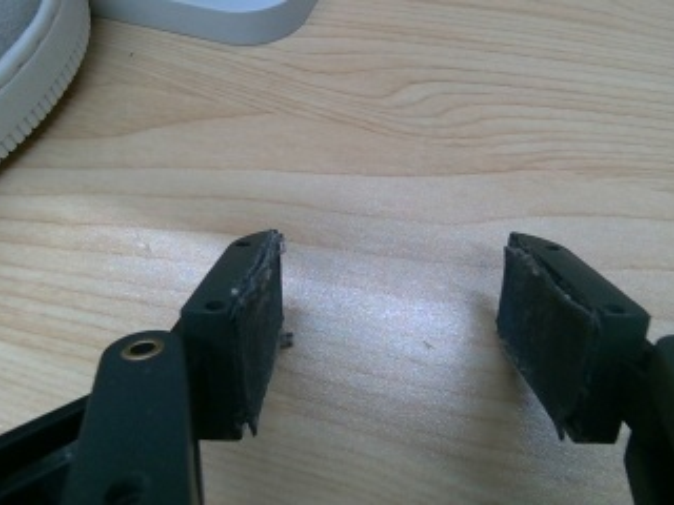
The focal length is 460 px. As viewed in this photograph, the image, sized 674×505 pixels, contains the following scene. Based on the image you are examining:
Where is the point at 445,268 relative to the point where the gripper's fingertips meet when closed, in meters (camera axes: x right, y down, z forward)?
(0.014, -0.002, 0.002)

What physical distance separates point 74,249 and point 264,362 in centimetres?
7.1

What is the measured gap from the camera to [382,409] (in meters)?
0.10

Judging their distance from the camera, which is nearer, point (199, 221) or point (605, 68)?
point (199, 221)

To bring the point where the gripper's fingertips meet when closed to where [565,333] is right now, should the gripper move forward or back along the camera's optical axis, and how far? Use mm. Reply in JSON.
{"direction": "back", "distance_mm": 44}

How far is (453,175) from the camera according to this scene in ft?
0.42

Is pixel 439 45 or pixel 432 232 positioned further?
pixel 439 45

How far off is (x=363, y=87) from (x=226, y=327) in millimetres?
107

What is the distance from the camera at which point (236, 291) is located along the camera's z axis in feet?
0.22

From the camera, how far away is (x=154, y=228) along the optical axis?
0.12m

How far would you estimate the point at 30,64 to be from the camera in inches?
4.99

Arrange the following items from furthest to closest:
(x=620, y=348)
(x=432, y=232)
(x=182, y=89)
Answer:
1. (x=182, y=89)
2. (x=432, y=232)
3. (x=620, y=348)

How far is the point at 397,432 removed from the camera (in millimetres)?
96

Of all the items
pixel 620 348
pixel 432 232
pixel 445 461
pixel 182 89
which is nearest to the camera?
pixel 620 348

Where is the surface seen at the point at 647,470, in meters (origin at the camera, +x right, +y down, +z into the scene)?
(0.041, 0.029, 0.058)

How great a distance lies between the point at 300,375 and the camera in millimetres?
102

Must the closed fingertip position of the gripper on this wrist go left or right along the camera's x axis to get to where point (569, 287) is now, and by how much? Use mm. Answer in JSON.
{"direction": "right", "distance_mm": 23}

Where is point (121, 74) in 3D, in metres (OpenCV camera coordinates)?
(-0.070, -0.058, 0.152)

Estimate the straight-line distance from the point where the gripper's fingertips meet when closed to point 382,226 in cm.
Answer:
1.6

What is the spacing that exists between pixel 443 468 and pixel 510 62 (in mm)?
129

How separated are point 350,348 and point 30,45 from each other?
0.382 feet

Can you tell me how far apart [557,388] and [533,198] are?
68 mm

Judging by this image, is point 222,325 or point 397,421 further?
point 397,421

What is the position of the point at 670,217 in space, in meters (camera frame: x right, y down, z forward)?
(0.091, -0.009, 0.120)

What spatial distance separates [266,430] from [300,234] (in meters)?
0.05

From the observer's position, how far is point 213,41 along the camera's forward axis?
159 millimetres

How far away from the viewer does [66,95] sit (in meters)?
0.15
